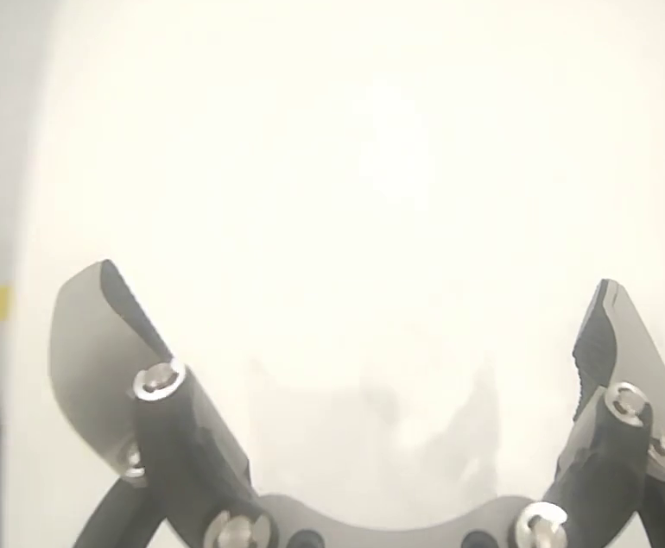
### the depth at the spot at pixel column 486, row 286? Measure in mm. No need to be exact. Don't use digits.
two hundred thirty millimetres

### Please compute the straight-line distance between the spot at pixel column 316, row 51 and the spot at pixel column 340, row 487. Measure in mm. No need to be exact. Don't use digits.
three hundred seven millimetres

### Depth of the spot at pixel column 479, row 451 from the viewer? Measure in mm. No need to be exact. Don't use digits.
one hundred ninety-eight millimetres

